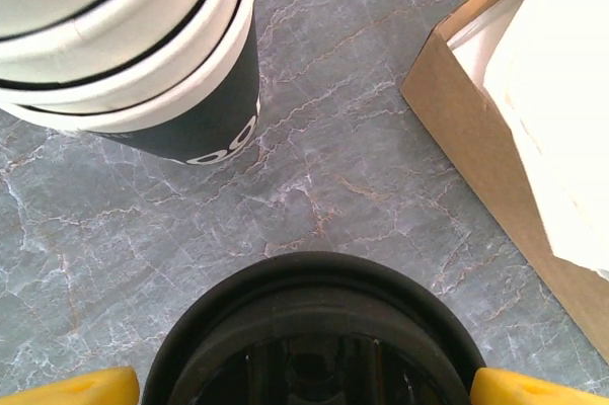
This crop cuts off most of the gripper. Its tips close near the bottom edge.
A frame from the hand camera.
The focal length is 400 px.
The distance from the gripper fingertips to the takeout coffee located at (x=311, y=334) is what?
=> about 0.019 metres
